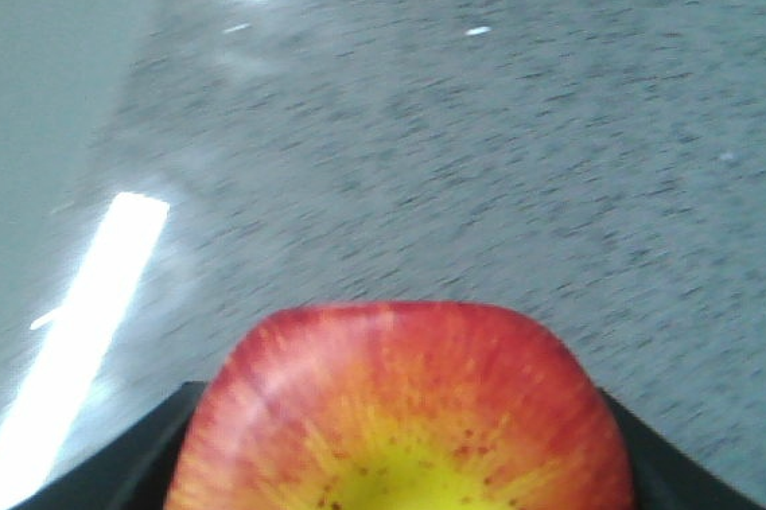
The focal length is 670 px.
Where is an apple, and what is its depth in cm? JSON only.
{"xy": [387, 455], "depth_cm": 8.1}
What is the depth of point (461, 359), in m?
0.085
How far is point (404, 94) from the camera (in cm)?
26.2
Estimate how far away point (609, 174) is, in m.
0.252
